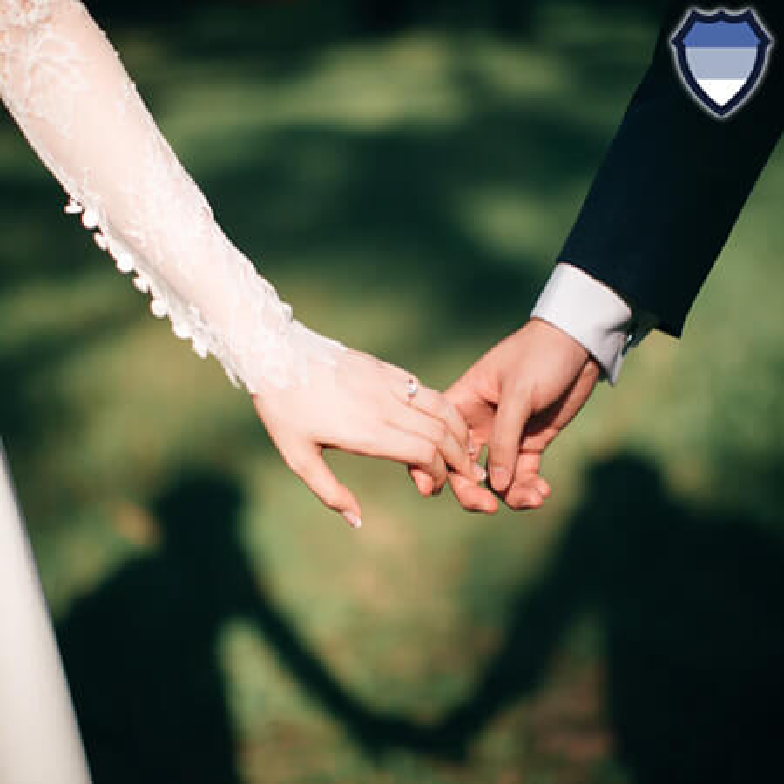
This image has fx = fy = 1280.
From this vantage point, how far off is the spot at 368,638 in cm? Number only. -> 108.8
Report the depth value at the white dress shirt cuff @ 593,316. Measure in cm. Number only. -> 89.5
Which one is farther, camera-wise: the spot at 565,635 or the spot at 196,206? -> spot at 565,635
The white dress shirt cuff @ 593,316 and the spot at 476,551: distance in cm? Number only. -> 36.5
How far back from the lens is the spot at 476,551 in cm? Number only. -> 119.3
Distance between the spot at 196,206 and the spot at 565,635 please
Measure in cm. Number only. -> 52.4
